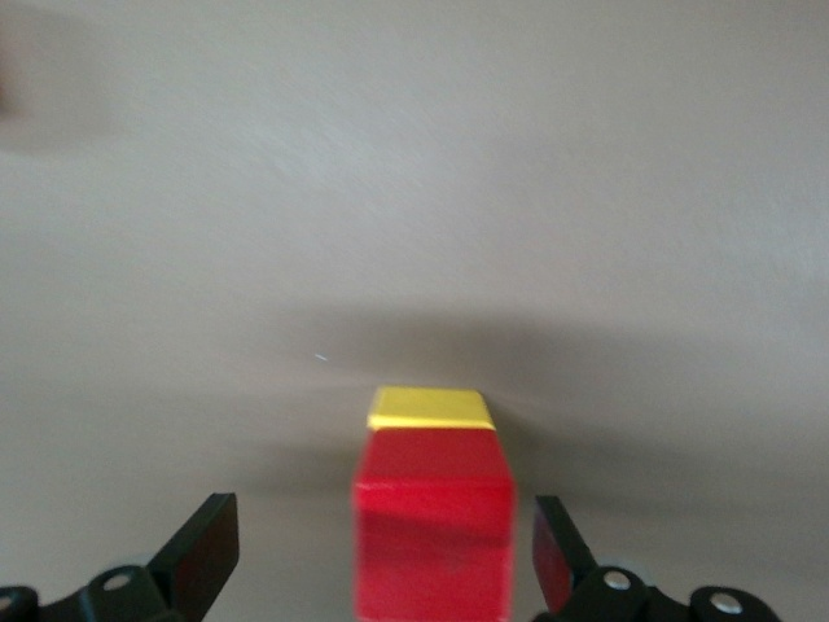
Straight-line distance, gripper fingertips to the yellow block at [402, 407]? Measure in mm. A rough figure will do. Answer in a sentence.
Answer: The separation between the fingertips and the yellow block at [402, 407] measures 60 millimeters.
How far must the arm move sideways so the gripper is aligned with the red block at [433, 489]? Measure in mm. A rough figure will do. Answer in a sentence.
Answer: To line the gripper up with the red block at [433, 489], it needs to move 15 millimeters right.
